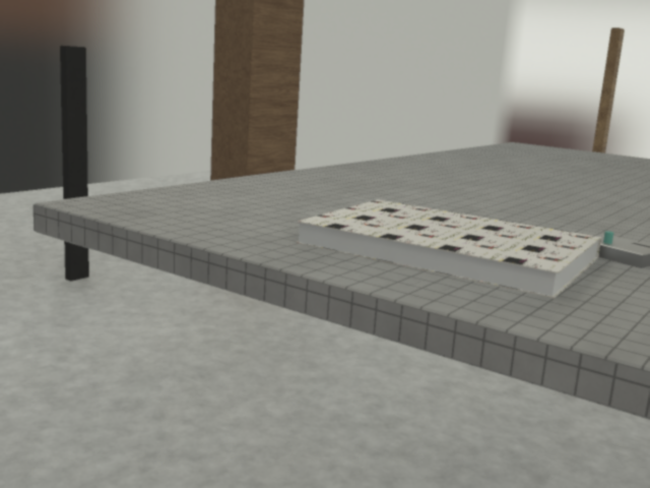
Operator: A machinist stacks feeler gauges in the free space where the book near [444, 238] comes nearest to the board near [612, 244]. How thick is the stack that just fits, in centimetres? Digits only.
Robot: 0.4
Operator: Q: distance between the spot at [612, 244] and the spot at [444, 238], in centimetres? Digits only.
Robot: 16.9
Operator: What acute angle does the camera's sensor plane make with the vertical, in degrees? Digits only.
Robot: 14
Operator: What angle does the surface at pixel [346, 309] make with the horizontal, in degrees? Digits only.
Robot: 90
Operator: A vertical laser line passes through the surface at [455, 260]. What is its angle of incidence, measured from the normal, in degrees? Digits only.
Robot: 90
